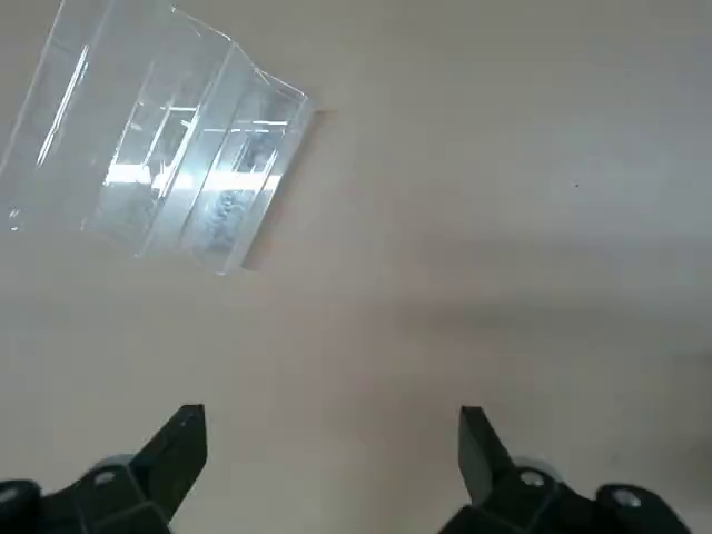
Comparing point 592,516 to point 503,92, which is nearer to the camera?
point 592,516

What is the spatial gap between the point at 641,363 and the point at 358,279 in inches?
15.38

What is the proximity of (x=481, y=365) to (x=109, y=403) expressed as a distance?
1.689ft

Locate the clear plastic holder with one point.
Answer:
[167, 185]

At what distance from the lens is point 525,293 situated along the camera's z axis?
56.0 centimetres

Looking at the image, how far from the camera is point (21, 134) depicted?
54.1cm

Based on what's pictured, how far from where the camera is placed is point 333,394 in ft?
1.926

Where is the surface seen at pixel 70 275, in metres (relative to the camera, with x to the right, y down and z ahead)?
(-0.385, 0.003, 0.574)

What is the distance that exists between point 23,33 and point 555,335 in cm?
77.1

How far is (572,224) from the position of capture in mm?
546

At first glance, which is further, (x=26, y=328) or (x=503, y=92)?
(x=26, y=328)

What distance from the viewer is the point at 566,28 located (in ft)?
1.689

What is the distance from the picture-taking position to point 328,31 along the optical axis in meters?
0.522

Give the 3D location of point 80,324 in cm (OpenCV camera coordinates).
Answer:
(-37.8, 7.0, 58.3)

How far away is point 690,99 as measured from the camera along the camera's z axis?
0.521 m

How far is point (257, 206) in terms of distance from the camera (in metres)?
0.554

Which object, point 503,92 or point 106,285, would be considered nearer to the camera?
point 503,92

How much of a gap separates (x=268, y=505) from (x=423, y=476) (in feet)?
0.735
